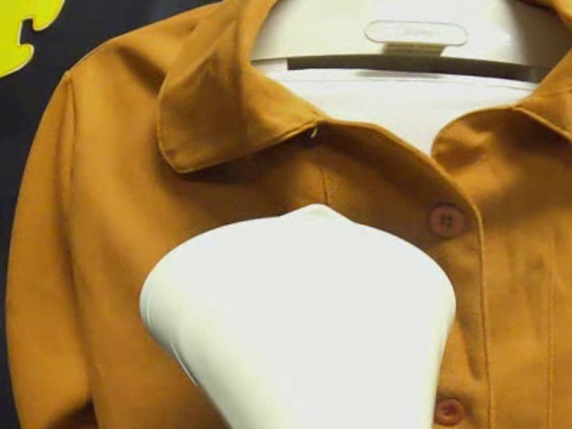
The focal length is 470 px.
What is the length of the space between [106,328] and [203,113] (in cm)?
11.9

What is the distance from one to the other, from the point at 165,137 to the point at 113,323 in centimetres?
10.0

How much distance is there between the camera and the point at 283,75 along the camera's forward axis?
0.707 ft

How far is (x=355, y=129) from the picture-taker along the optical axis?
186mm

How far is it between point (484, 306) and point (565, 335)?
0.042 m

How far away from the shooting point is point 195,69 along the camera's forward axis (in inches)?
8.31

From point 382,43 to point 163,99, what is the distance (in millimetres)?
105

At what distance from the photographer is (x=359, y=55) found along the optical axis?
0.214m

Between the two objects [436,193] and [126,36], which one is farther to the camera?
[126,36]

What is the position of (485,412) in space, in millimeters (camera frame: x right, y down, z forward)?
(84, 94, 168)

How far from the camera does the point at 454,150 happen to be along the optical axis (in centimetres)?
18.8

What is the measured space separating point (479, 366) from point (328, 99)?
0.487 feet

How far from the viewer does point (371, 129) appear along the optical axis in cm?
18.3

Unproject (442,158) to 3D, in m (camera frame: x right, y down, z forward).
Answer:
(0.063, -0.029, 0.188)

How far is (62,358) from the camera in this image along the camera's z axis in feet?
0.698

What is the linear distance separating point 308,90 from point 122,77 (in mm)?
110

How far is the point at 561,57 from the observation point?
19.7cm

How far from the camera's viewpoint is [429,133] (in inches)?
7.60

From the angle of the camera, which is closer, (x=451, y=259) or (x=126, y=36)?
(x=451, y=259)

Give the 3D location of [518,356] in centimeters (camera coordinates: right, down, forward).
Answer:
(9.8, 6.5, 17.1)
